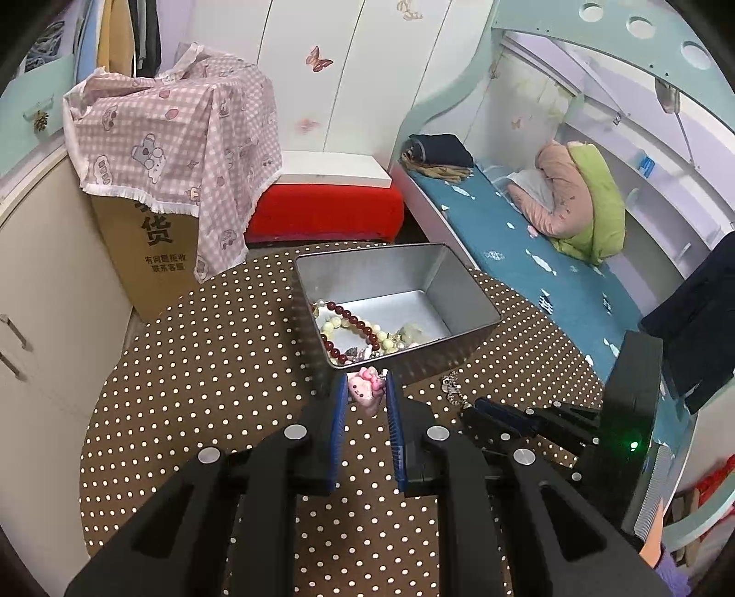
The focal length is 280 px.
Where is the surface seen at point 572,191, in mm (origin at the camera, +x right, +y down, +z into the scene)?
(1000, -572, 1044)

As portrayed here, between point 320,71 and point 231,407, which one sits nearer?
point 231,407

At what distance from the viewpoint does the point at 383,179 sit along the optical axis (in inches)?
47.97

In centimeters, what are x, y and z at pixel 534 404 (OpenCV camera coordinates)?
(17.2, 9.9, 24.6)

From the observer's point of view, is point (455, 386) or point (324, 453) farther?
point (455, 386)

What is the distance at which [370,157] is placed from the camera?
54.55 inches

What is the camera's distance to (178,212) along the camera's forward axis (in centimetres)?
54.9

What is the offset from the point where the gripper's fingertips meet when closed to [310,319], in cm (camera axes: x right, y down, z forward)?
(-3.5, -2.7, 4.4)

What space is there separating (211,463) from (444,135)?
1614 millimetres

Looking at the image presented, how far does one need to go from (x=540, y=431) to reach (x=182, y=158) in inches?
30.18

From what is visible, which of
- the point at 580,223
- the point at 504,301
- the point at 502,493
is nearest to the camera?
the point at 502,493

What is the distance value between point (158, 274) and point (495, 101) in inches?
73.95

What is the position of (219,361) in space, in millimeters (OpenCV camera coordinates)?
(-120, 43, 205)

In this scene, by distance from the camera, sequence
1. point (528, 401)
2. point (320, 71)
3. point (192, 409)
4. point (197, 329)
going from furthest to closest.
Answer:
point (320, 71), point (528, 401), point (197, 329), point (192, 409)

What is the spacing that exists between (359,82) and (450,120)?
0.56 meters

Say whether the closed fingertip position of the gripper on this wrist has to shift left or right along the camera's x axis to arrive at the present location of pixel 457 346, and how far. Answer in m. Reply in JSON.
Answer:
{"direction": "right", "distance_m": 0.066}

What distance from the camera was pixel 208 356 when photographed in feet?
0.67

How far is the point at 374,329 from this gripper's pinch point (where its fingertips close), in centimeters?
12.2

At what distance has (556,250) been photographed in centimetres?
117.1

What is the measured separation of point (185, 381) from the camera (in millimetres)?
186

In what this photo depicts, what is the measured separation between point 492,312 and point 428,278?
8.7cm

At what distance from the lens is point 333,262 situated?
0.726 feet

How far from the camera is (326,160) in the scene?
123.4 cm

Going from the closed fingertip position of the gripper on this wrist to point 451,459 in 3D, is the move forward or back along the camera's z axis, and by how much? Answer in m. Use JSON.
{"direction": "back", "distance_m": 0.062}

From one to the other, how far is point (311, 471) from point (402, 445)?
0.03 m

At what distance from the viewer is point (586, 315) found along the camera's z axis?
0.89 meters

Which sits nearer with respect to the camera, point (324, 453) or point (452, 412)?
point (324, 453)
